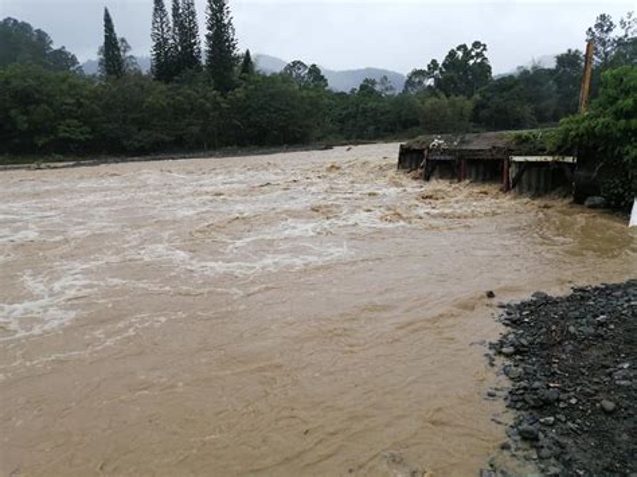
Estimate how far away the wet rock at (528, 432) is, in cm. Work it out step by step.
Edge pixels: (517, 433), (539, 433)
Physical size ~ 17.9 cm
Size in the image = 539 - 517 = 22 px
Focal length ~ 520 px
Distance = focal length * physical size / size in the image = 520 * 17.9 / 22 = 423.1 cm
